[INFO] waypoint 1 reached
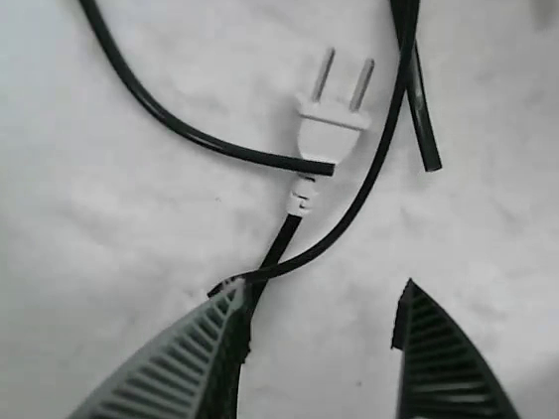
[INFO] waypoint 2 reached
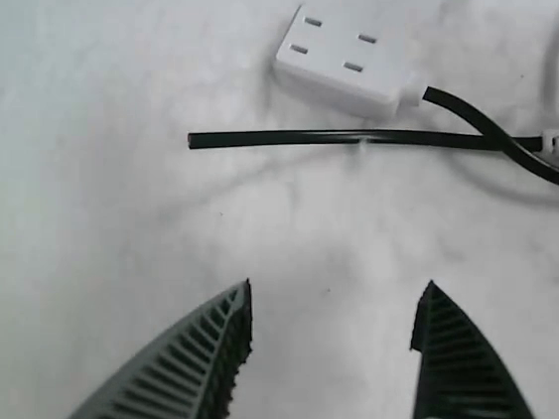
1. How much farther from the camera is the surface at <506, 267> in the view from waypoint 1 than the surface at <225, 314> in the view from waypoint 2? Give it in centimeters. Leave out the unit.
6.4
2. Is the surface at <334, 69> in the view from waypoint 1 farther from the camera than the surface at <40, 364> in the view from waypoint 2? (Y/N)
N.
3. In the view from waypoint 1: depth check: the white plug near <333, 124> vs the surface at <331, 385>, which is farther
surface at <331, 385>
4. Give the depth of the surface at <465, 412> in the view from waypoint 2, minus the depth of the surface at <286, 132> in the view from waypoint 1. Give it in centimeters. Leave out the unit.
-5.7
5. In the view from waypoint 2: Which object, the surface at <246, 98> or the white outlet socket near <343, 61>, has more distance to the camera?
surface at <246, 98>
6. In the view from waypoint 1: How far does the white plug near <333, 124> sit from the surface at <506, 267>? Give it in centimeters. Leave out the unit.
9.4
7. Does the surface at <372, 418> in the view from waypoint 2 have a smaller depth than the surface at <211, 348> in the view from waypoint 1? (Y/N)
N.
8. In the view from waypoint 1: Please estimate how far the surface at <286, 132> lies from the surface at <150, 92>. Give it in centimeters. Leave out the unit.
4.3
